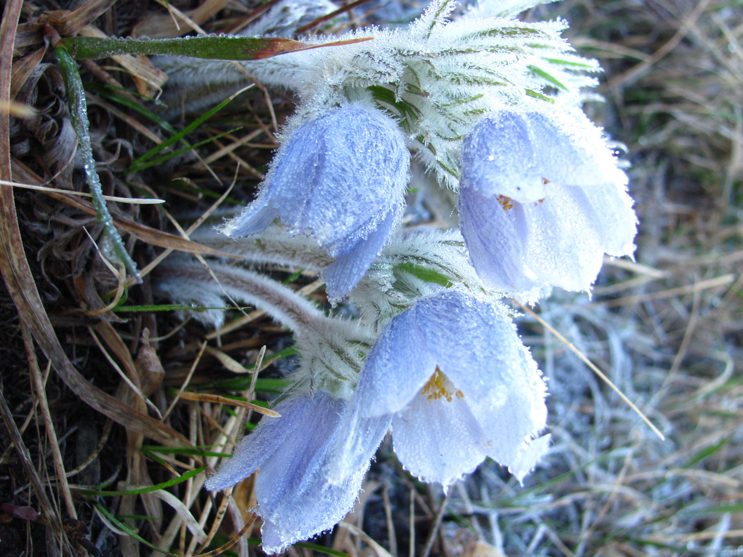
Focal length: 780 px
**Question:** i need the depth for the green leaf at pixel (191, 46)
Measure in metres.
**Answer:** In this image, the depth of the green leaf at pixel (191, 46) is roughly 0.149 m.

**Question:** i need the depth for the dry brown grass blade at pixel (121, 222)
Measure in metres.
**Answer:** In this image, the depth of the dry brown grass blade at pixel (121, 222) is roughly 0.167 m.

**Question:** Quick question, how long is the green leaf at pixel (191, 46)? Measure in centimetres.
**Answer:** A ruler laid along the green leaf at pixel (191, 46) would read about 5.9 cm.

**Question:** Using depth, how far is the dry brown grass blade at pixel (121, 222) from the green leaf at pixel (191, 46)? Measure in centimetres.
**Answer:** Measured in 3D, the distance from the dry brown grass blade at pixel (121, 222) to the green leaf at pixel (191, 46) is 4.2 cm.

